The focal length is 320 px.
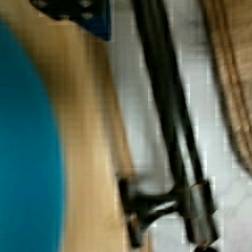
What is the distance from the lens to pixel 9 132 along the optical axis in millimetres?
163

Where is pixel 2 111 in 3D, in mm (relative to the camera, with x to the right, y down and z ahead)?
(-62, -7, 163)

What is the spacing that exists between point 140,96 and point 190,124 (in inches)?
3.73

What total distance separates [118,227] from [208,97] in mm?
164

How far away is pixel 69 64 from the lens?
17.0 centimetres

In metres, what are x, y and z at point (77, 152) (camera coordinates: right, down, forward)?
(-0.026, 0.014, 0.170)

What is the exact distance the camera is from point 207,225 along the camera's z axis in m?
0.201

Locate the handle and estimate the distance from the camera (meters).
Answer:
[166, 105], 0.205 meters

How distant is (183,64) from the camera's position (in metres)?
0.291

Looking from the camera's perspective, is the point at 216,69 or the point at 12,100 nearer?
the point at 12,100

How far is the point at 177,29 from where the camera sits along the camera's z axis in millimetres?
291

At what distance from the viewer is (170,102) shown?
0.672 ft

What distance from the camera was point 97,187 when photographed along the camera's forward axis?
169mm

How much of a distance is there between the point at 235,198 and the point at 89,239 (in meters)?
0.167

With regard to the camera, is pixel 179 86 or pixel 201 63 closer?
pixel 179 86

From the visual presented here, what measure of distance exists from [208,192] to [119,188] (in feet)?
0.183

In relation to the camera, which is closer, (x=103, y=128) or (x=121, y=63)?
(x=103, y=128)

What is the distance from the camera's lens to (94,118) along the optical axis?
16.9 cm
